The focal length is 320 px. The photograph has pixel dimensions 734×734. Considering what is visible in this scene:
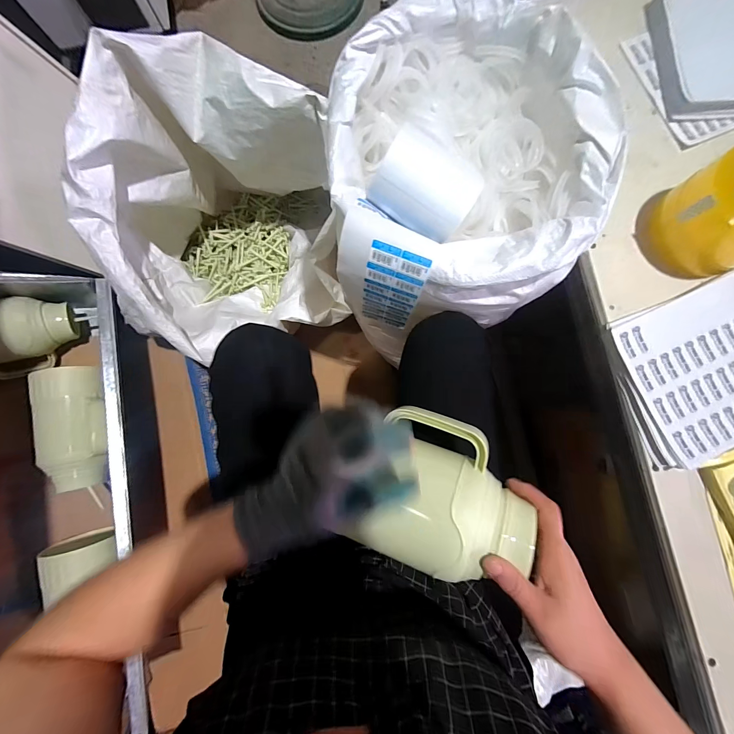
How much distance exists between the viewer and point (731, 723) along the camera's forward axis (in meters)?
0.397

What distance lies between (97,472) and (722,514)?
1.093 meters

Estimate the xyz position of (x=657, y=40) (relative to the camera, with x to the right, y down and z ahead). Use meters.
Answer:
(0.460, -0.516, 0.513)

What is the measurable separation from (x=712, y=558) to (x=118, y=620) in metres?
0.674

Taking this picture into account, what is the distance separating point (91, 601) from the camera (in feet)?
0.900

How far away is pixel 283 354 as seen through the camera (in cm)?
43.9

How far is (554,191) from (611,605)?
82.0 cm

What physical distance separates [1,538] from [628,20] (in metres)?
1.581

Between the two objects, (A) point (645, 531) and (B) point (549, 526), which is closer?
(B) point (549, 526)

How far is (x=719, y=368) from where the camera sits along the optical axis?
1.427 ft

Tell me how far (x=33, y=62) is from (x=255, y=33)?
812mm

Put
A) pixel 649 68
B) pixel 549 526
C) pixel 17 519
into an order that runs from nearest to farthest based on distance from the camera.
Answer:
pixel 549 526
pixel 649 68
pixel 17 519

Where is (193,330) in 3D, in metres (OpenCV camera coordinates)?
(-0.442, -0.092, 0.824)

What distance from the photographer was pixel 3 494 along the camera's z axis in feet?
2.455

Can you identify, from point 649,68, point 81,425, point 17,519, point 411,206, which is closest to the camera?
point 411,206

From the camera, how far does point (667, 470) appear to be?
42.7 cm

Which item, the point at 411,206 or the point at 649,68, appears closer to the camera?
the point at 411,206

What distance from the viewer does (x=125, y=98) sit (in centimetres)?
57.9

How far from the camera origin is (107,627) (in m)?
0.266

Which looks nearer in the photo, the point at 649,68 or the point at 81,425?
the point at 649,68

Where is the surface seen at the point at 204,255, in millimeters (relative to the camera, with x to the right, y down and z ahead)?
(-518, -354, 1030)

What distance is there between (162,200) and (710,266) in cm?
102.6

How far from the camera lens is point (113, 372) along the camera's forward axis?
2.259 feet
